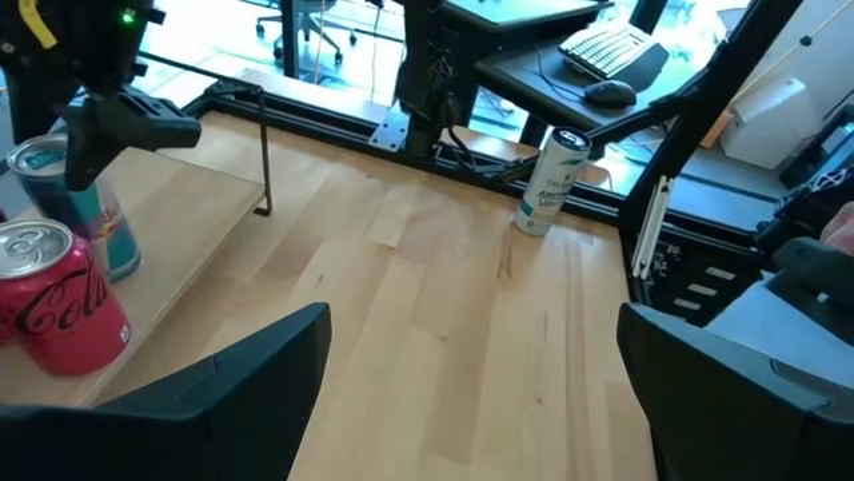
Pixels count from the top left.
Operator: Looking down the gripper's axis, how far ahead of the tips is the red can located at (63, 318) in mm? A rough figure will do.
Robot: 164 millimetres.
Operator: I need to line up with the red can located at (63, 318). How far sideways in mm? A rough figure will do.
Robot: Looks like 267 millimetres to the left.
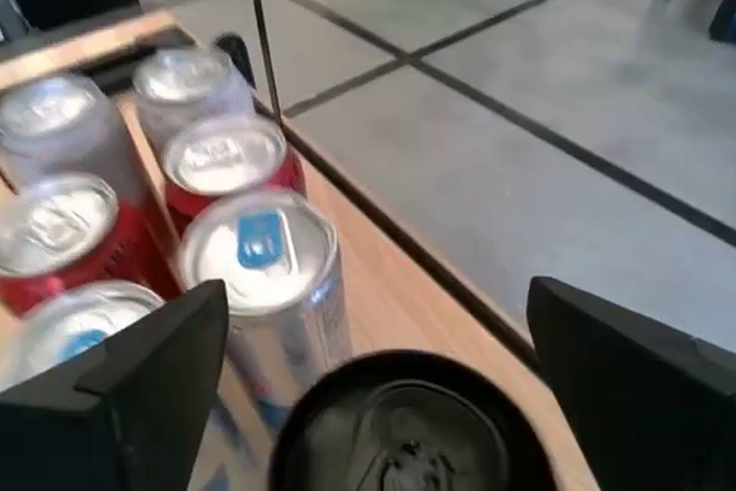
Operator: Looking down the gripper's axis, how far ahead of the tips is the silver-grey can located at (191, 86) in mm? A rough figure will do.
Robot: 172 millimetres.
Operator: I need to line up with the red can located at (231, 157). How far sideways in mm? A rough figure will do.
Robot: Looks like 53 millimetres to the left.
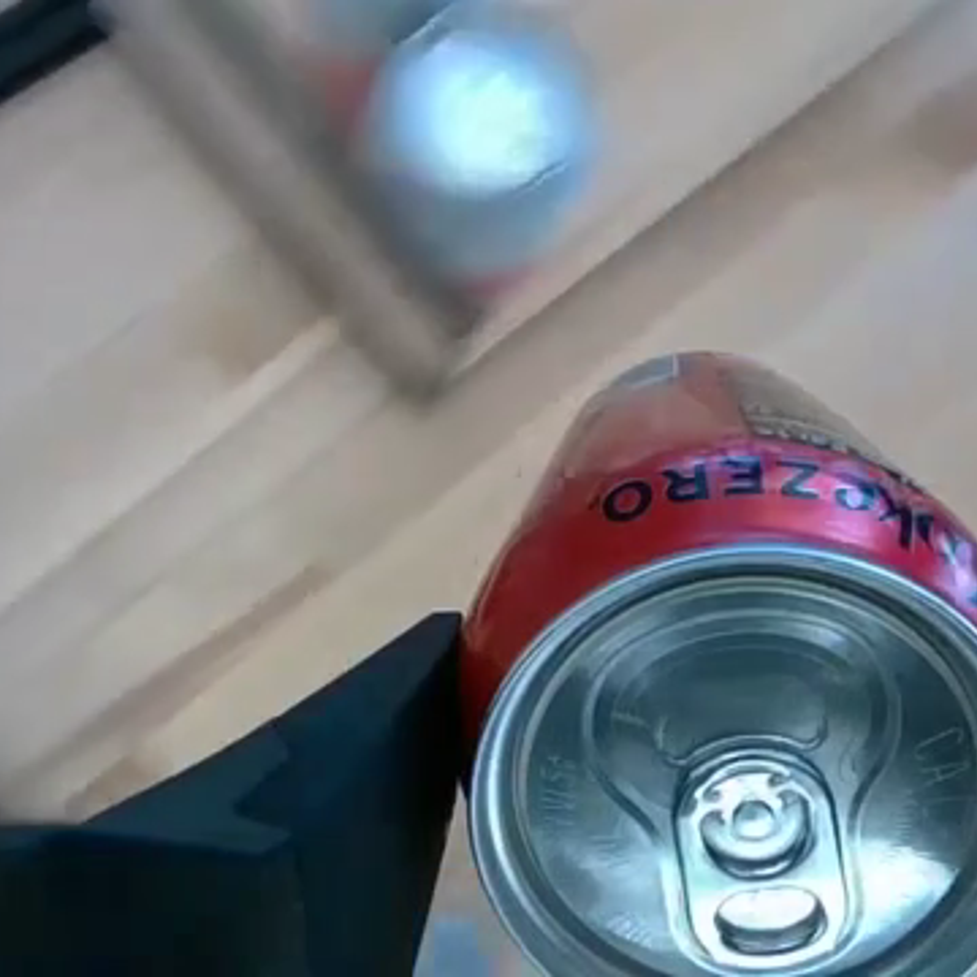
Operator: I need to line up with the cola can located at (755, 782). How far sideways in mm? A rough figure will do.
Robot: Looks like 3 millimetres to the right.
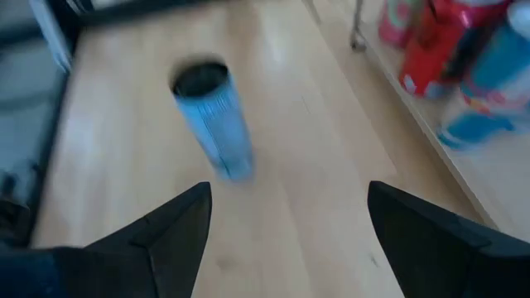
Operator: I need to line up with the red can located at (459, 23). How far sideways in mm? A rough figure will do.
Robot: Looks like 163 millimetres to the right.
